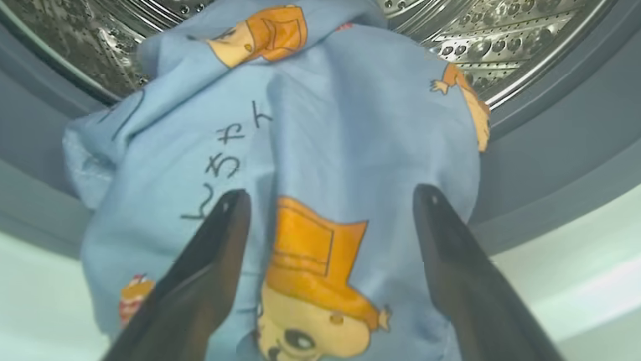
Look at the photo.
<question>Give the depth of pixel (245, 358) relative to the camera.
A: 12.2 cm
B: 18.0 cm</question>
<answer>A: 12.2 cm</answer>
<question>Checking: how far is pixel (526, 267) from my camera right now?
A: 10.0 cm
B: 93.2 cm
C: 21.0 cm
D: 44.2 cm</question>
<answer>C: 21.0 cm</answer>
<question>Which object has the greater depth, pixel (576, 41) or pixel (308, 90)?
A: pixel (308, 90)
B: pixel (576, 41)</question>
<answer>B: pixel (576, 41)</answer>
